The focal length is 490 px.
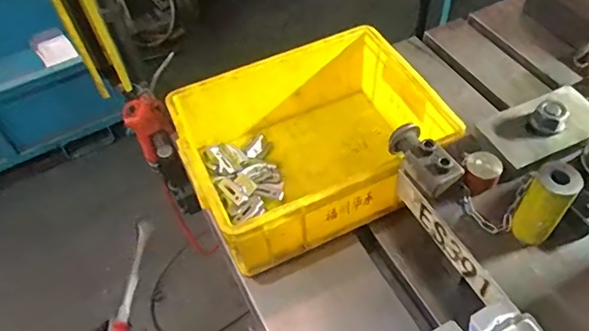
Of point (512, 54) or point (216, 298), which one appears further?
point (216, 298)

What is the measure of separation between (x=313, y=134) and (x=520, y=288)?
0.405 meters

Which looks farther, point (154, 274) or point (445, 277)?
point (154, 274)

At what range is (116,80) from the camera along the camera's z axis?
0.789m

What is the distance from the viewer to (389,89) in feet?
2.423

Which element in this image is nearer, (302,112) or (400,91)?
(400,91)

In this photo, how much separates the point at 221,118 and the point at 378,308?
369mm

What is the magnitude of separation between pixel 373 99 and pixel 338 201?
0.259m

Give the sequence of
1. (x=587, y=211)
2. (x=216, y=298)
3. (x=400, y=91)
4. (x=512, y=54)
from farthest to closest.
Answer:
(x=216, y=298) → (x=512, y=54) → (x=400, y=91) → (x=587, y=211)

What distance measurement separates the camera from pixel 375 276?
0.647m

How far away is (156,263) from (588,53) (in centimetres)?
145.4

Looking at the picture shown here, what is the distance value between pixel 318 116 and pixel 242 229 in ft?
1.039

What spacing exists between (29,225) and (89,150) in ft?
1.460

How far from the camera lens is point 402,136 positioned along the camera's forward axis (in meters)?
0.579

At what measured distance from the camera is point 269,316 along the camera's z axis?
24.87 inches

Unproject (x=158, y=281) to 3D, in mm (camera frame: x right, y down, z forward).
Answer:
(-467, 400, 1689)

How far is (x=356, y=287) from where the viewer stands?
2.109 ft

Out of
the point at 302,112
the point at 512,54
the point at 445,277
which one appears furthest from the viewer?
the point at 512,54

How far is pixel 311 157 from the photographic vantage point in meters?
0.766

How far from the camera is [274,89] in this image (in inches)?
30.30

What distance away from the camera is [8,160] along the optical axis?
2.061 metres

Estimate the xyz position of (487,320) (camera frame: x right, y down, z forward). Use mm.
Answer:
(169, 136, 419)

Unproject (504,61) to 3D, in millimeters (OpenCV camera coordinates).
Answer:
(398, -198, 910)
